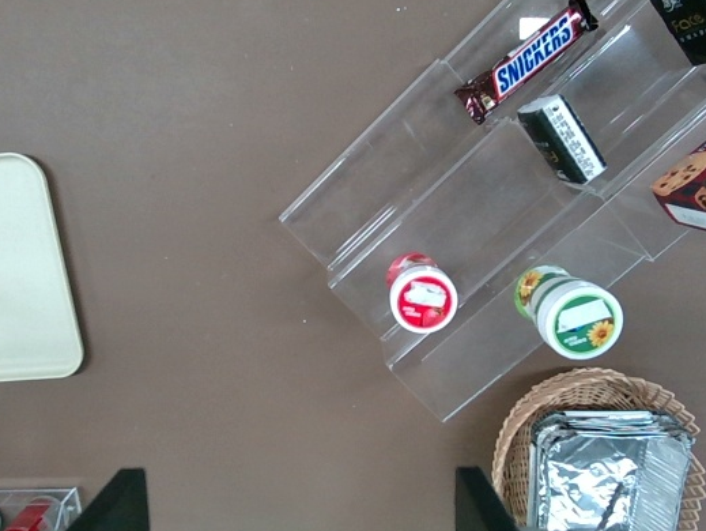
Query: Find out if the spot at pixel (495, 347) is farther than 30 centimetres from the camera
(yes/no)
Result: Yes
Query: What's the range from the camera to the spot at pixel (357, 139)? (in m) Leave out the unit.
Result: 0.569
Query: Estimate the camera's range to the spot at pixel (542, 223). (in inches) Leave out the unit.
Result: 23.3
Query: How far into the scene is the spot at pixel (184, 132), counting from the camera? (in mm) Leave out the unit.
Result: 570
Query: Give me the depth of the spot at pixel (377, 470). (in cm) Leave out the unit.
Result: 66.3
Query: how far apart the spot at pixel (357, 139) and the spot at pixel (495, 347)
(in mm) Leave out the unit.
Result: 270
